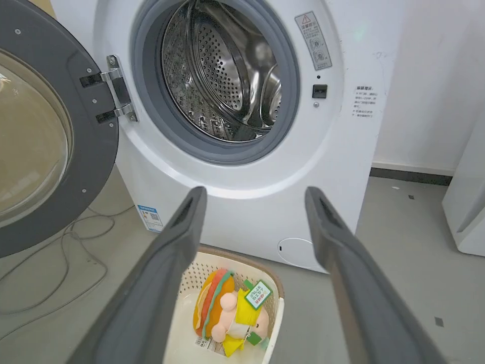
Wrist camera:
Of the two, the point at <159, 117> and the point at <71, 77>, the one nearest the camera is the point at <71, 77>.
The camera is separated from the point at <57, 329> by 0.615 m.
Measured from the camera, the farther of the point at <391, 130> and the machine seen at <252, 212> is the point at <391, 130>.
